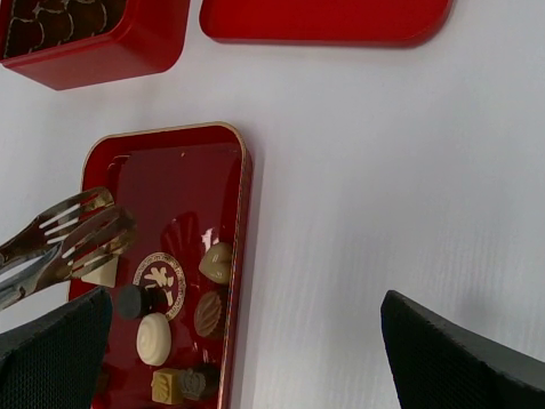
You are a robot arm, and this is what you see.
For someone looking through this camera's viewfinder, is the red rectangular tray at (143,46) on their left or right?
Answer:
left
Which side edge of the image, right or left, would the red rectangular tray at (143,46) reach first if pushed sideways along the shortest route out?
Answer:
left
